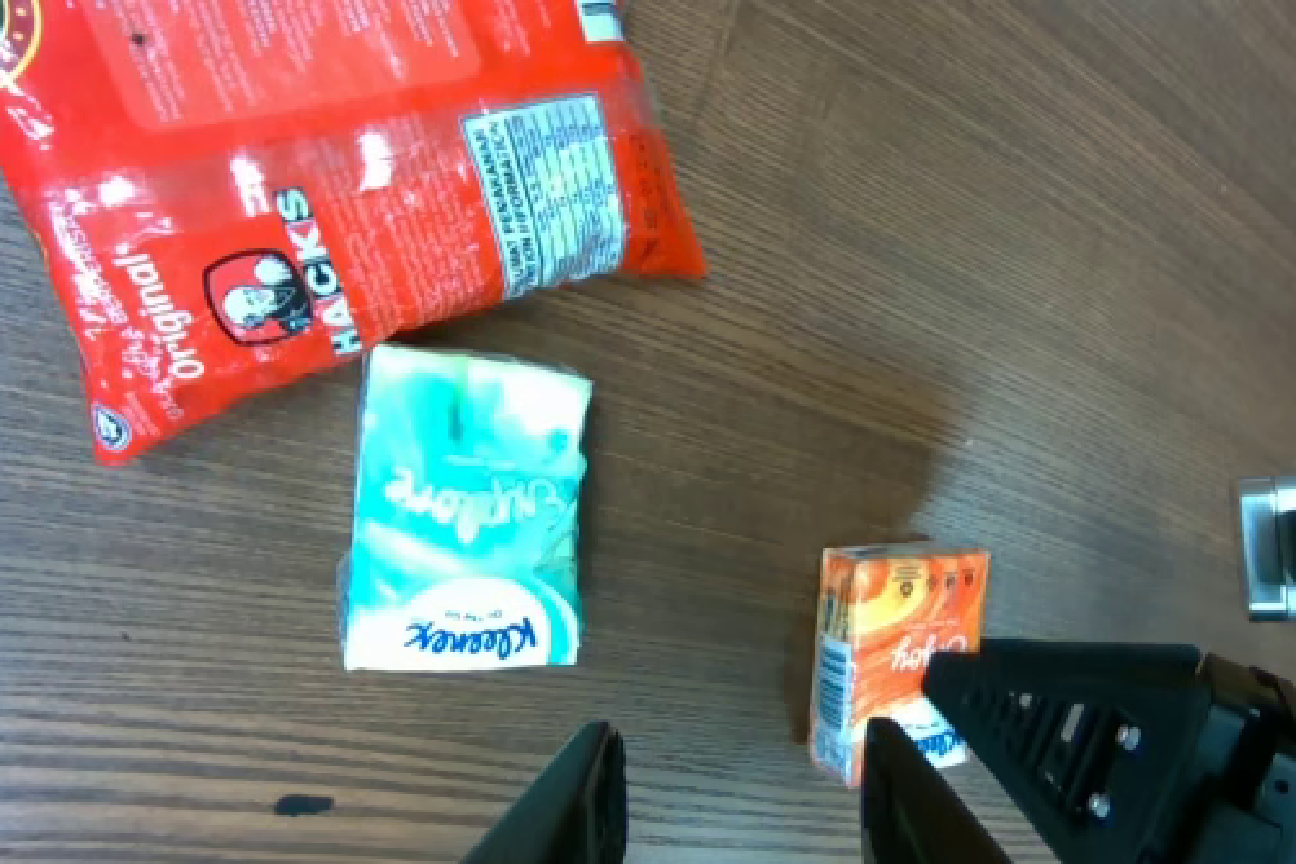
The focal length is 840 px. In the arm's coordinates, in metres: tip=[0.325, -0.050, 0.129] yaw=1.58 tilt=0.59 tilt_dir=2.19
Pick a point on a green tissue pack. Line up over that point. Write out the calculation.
Green tissue pack: pixel (466, 505)
Spot straight below the gripper: (505, 556)
Gap right in the image ≈ -0.009 m
Gap up in the image ≈ 0.012 m
Image right, in the arm's axes = (cos(yaw), sin(yaw)) = (cos(1.58), sin(1.58)) = (-0.009, 1.000)
Image up, in the arm's axes = (-sin(yaw), cos(yaw)) = (-1.000, -0.009)
Move = gap right * image right + gap up * image up = -0.009 * (-0.009, 1.000) + 0.012 * (-1.000, -0.009) = (-0.012, -0.009) m
Goal = tip + move = (0.325, -0.050) + (-0.012, -0.009) = (0.313, -0.059) m
Distance to move = sqrt((-0.012)^2 + (-0.009)^2) = 0.015 m
Already lined up (within 0.02 m)? 0.015 < 0.02, so yes
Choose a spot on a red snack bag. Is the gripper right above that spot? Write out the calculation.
Red snack bag: pixel (303, 179)
Spot straight below the gripper: (505, 556)
Gap right in the image ≈ -0.038 m
Gap up in the image ≈ 0.079 m
Image right, in the arm's axes = (cos(yaw), sin(yaw)) = (cos(1.58), sin(1.58)) = (-0.009, 1.000)
Image up, in the arm's axes = (-sin(yaw), cos(yaw)) = (-1.000, -0.009)
Move = gap right * image right + gap up * image up = -0.038 * (-0.009, 1.000) + 0.079 * (-1.000, -0.009) = (-0.079, -0.039) m
Goal = tip + move = (0.325, -0.050) + (-0.079, -0.039) = (0.246, -0.089) m
Distance to move = sqrt((-0.079)^2 + (-0.039)^2) = 0.088 m
Lined up (within 0.02 m)? 0.088 >= 0.02, so no
